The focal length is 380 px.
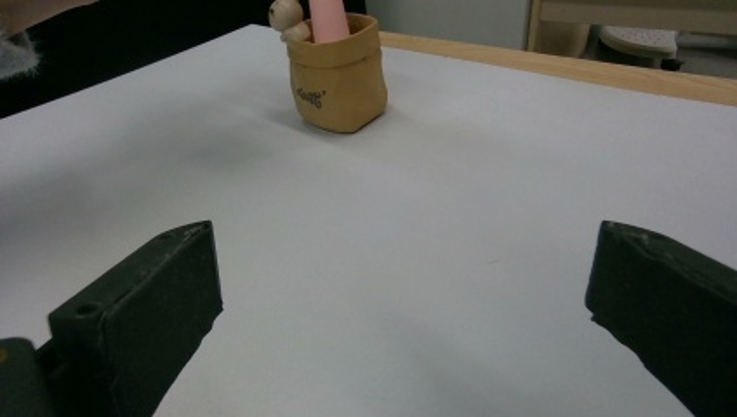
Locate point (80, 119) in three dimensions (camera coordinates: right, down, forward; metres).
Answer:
(-0.334, -0.106, 0.437)

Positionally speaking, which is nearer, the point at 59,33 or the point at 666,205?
the point at 666,205

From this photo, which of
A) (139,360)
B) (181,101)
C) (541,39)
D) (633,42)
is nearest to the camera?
(139,360)

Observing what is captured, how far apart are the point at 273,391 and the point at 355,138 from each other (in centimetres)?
20.7

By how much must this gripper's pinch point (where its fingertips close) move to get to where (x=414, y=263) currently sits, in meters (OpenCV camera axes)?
(0.017, 0.021, 0.092)

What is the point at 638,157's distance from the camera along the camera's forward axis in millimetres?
243

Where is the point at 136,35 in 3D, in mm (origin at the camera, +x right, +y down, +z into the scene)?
(-601, -454, 976)

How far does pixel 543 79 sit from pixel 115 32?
1046mm

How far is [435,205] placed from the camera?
0.237 meters

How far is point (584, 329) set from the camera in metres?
0.163

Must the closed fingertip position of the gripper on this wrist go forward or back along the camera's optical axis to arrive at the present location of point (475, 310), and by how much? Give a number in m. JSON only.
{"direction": "forward", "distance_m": 0.065}

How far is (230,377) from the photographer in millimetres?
170

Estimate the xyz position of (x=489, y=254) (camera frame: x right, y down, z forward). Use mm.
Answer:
(66, 24, 202)

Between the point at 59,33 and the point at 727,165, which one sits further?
the point at 59,33

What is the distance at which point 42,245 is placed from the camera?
265 millimetres

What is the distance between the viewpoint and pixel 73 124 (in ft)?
1.402

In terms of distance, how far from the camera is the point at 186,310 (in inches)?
2.99

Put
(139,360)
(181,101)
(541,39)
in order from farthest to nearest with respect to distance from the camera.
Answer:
(541,39) → (181,101) → (139,360)

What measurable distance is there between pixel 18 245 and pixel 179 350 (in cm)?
28.9

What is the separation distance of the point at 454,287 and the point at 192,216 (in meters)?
0.187

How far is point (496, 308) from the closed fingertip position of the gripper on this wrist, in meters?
0.091

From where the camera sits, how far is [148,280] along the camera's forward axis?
0.065 meters

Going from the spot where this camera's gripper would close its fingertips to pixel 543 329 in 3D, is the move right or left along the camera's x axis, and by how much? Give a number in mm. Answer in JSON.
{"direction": "right", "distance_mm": 69}

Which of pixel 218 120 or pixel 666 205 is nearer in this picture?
pixel 666 205

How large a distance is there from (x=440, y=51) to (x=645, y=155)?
0.295 m

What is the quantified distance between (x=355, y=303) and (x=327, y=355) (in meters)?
0.030

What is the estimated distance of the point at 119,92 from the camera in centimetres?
48.7
